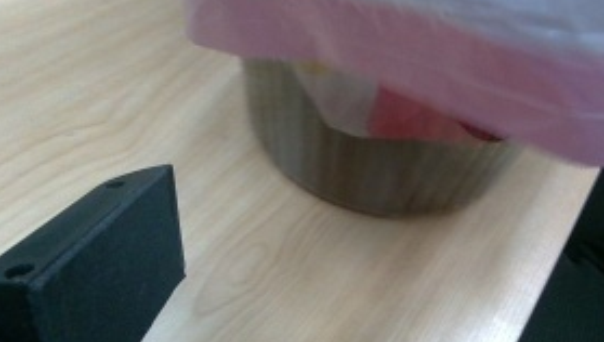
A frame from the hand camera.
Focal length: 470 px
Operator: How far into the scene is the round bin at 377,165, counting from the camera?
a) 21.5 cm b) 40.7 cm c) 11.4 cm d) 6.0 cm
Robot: a) 21.5 cm
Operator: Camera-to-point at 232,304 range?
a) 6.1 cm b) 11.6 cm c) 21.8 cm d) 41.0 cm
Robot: c) 21.8 cm
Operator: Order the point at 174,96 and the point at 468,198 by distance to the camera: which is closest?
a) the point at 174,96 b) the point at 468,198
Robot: b) the point at 468,198
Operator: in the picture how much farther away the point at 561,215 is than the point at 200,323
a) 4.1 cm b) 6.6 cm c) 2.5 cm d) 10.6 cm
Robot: a) 4.1 cm
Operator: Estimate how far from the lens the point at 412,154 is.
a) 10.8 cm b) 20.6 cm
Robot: b) 20.6 cm
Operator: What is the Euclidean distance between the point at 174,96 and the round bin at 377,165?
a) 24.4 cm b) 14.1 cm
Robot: b) 14.1 cm
